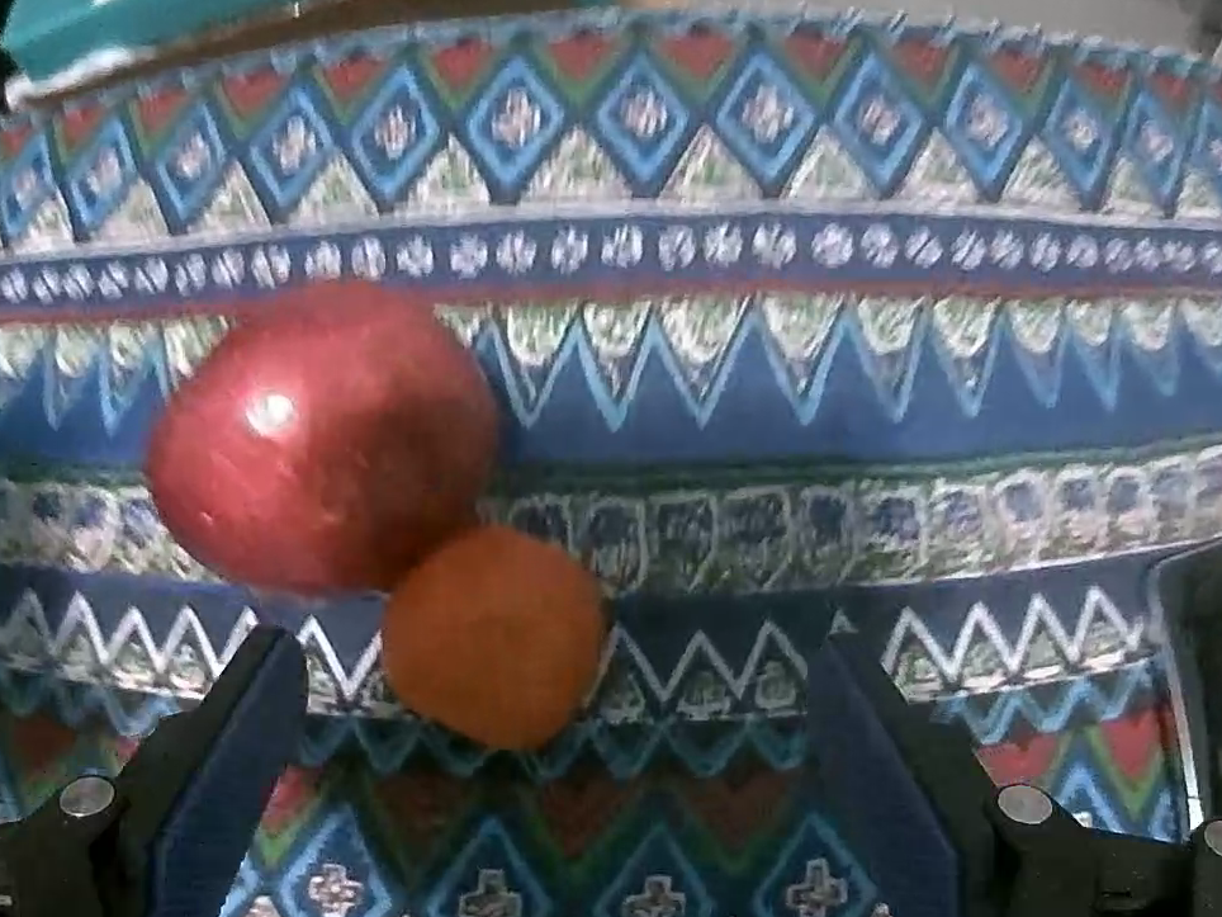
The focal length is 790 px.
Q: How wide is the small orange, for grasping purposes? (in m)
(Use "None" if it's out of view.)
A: 0.043 m.
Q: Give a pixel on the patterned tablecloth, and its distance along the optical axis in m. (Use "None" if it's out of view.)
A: (x=839, y=330), 0.196 m
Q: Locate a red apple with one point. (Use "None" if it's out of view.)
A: (x=326, y=438)
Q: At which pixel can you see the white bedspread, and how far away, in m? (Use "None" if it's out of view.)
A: None
